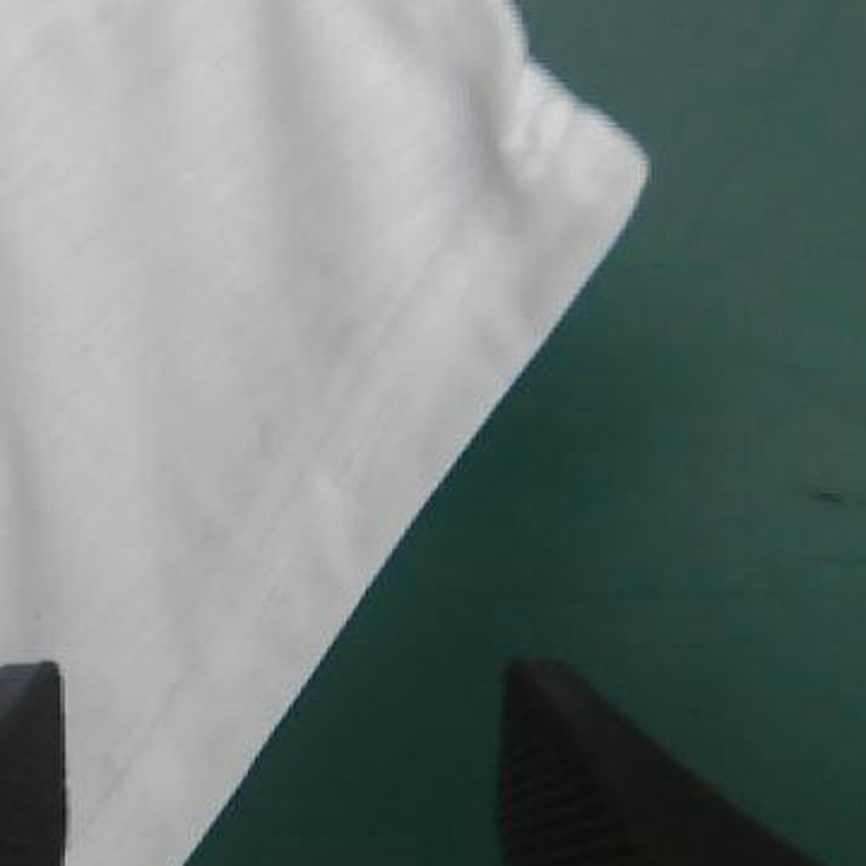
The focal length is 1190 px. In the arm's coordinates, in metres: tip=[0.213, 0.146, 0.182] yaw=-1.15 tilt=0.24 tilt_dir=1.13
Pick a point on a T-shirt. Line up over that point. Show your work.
T-shirt: at (22, 371)
Going straight down, the gripper lands at: (351, 524)
Gap right in the picture ≈ -0.061 m
Gap up in the picture ≈ 0.026 m
Picture right, in the arm's axes = (cos(yaw), sin(yaw)) = (cos(-1.15), sin(-1.15)) = (0.408, -0.913)
Picture up, in the arm's axes = (-sin(yaw), cos(yaw)) = (0.913, 0.408)
Move = gap right × picture right + gap up × picture up = -0.061 × (0.408, -0.913) + 0.026 × (0.913, 0.408) = (-0.001, 0.066) m
Target = tip + move = (0.213, 0.146) + (-0.001, 0.066) = (0.212, 0.212) m
Distance to move = √((-0.001)² + 0.066²) = 0.066 m
Lined up to begin with (within 0.02 m)? 0.066 ≥ 0.02, so no
